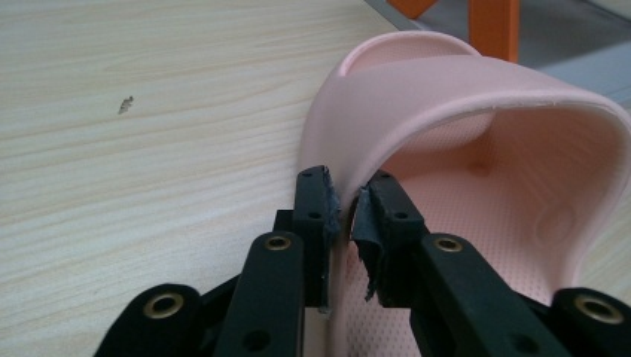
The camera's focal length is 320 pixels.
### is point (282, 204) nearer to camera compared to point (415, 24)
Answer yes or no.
yes

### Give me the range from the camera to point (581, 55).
The depth is 266 mm.

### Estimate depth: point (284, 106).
Roughly 200 mm from the viewpoint.

